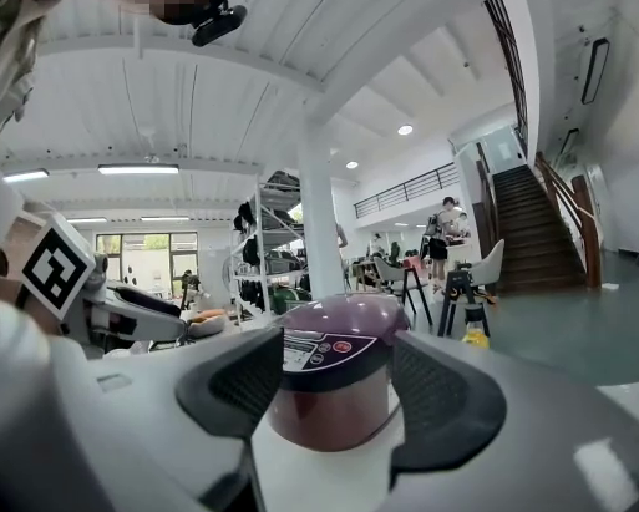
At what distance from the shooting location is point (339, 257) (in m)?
1.790

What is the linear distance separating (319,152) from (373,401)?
2.010 m

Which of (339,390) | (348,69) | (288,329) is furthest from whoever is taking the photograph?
(348,69)

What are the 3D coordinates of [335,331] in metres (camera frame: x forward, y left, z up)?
(0.266, -0.023, -0.111)

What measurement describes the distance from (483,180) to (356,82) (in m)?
3.549

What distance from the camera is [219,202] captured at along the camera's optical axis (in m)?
4.366

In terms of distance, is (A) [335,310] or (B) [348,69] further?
(B) [348,69]

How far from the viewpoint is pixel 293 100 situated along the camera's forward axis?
1.677m

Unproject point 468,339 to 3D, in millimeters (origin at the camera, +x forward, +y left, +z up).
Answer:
(284, -282, -168)

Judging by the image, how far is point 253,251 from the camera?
166.1 cm

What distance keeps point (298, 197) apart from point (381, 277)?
127.5cm

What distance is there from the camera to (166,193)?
3.429 meters

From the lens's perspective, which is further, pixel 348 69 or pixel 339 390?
pixel 348 69

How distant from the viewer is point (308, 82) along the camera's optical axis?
4.443 ft

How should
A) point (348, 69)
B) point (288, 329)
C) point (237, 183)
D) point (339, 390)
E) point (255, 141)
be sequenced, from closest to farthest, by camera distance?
point (339, 390) < point (288, 329) < point (348, 69) < point (255, 141) < point (237, 183)

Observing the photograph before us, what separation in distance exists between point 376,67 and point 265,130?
1611 mm

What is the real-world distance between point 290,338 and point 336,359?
90 millimetres

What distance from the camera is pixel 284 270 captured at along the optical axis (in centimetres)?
183.5

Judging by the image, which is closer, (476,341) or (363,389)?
(363,389)

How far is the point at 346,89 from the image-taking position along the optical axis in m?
1.315

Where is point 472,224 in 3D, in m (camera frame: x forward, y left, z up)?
(2.054, -2.079, 0.390)

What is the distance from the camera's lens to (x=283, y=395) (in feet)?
0.724

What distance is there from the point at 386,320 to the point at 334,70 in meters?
2.084
